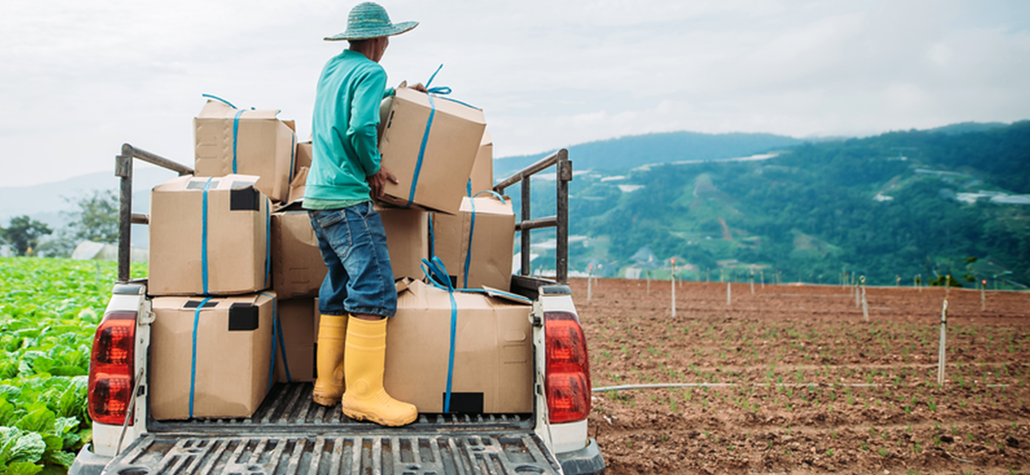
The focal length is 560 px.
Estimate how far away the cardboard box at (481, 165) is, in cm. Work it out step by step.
Edges: (485, 130), (485, 190)
Physical size ≈ 37.1 cm
Apparent size = 190 - 130 = 60 px
Depth = focal length * physical size / apparent size = 560 * 37.1 / 60 = 346.3 cm
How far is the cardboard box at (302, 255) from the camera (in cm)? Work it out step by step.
Edges: (293, 210), (301, 297)
Physical size ≈ 37.8 cm
Apparent size = sqrt((301 - 293)^2 + (297 - 210)^2) = 87 px
Depth = focal length * physical size / apparent size = 560 * 37.8 / 87 = 243.3 cm
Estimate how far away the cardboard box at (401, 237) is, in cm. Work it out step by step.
Edges: (396, 207), (396, 279)
Physical size ≈ 31.7 cm
Apparent size = 279 - 207 = 72 px
Depth = focal length * physical size / apparent size = 560 * 31.7 / 72 = 246.6 cm
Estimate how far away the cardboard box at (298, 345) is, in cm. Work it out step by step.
Edges: (297, 298), (295, 382)
Physical size ≈ 37.0 cm
Apparent size = sqrt((297 - 295)^2 + (382 - 298)^2) = 84 px
Depth = focal length * physical size / apparent size = 560 * 37.0 / 84 = 246.7 cm
